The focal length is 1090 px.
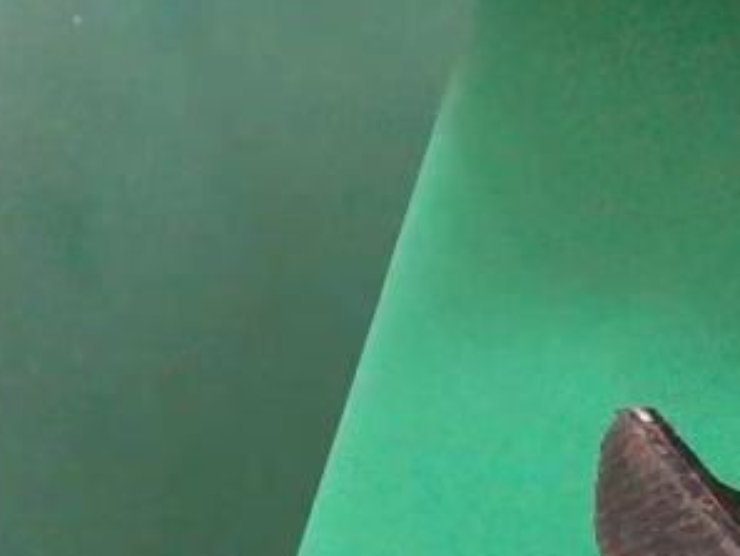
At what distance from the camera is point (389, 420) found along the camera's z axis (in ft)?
1.20

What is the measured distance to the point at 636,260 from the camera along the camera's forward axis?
1.033ft

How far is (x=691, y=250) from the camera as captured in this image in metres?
0.30

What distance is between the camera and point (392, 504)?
14.53 inches

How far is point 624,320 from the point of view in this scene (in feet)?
1.04

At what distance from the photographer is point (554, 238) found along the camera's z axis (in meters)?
0.33

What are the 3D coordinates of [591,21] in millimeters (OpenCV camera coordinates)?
(58, -69, 317)

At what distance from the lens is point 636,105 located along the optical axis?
12.25 inches

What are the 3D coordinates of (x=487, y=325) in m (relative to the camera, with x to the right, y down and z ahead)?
(0.034, 0.015, 0.343)

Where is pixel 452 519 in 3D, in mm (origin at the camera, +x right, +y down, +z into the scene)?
(25, 79, 356)

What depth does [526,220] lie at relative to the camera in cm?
33.3

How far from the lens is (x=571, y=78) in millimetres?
322
